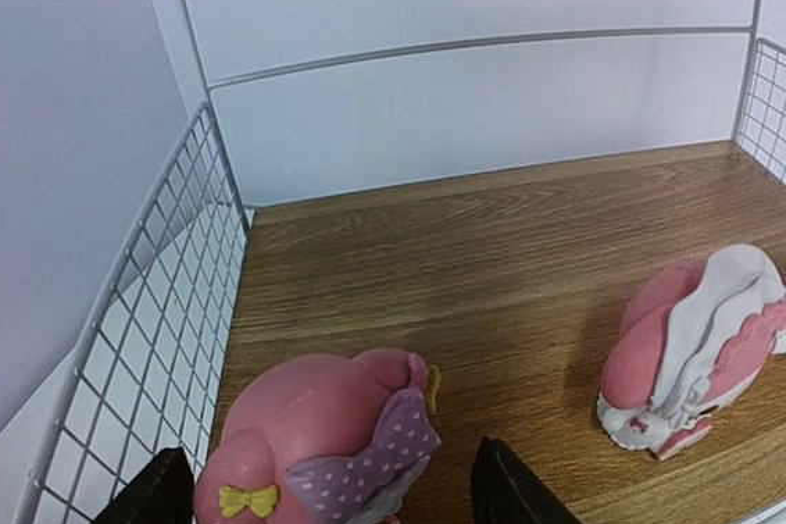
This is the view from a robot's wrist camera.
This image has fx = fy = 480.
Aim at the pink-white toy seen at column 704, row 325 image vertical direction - Up
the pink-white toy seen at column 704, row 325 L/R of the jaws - Right
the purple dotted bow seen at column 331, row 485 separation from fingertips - 0.025 m
